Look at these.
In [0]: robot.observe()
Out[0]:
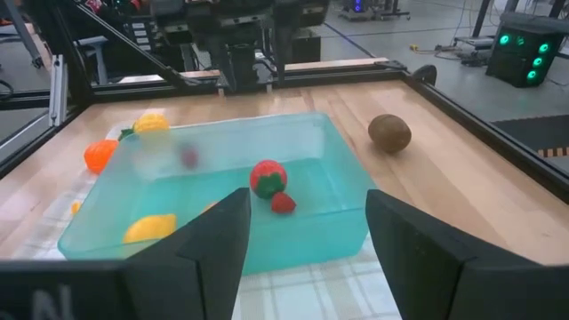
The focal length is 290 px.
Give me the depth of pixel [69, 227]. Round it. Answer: Around 22 centimetres.
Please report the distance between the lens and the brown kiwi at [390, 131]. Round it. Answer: Around 40 centimetres.
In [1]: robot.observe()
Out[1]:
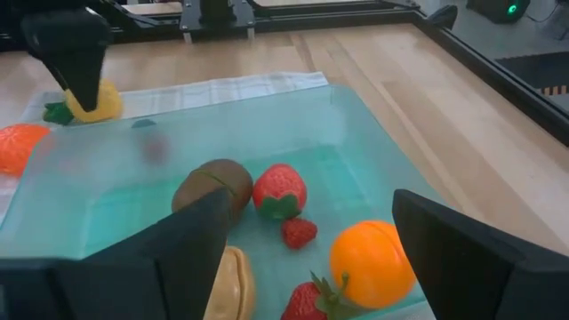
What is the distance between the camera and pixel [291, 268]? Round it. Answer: Around 22 centimetres.
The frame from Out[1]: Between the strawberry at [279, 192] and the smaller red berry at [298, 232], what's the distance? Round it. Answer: Around 3 centimetres.
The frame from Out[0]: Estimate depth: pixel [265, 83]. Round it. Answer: Around 65 centimetres.
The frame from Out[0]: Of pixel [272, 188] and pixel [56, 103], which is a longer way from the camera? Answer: Pixel [56, 103].
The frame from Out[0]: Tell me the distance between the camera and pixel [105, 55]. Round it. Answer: Around 191 centimetres.
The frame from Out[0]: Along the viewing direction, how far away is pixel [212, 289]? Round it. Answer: Around 7 centimetres.
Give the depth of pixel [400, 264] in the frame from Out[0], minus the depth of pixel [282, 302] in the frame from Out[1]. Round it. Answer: -12 centimetres.
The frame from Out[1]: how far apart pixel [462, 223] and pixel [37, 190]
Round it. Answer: Around 25 centimetres.
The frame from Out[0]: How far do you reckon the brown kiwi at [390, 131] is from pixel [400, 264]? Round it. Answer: Around 34 centimetres.
